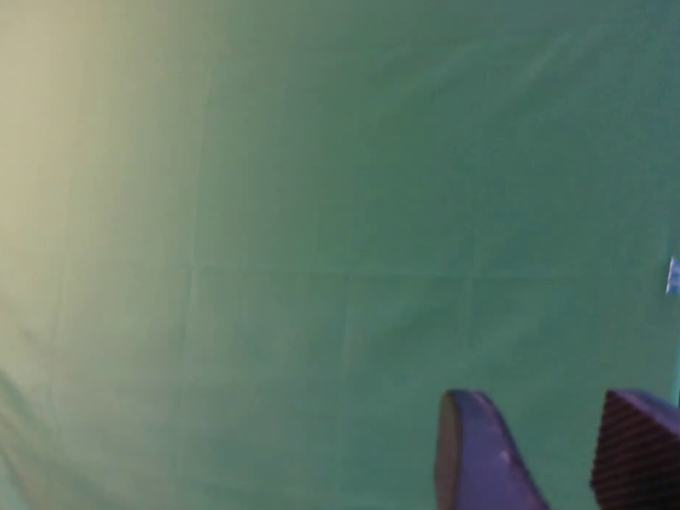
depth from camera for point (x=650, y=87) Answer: roughly 0.661 m
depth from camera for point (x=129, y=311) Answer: roughly 0.827 m
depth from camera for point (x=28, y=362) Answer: roughly 0.863 m
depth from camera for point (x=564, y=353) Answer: roughly 0.665 m
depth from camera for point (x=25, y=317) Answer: roughly 0.873 m
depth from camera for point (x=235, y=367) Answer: roughly 0.774 m
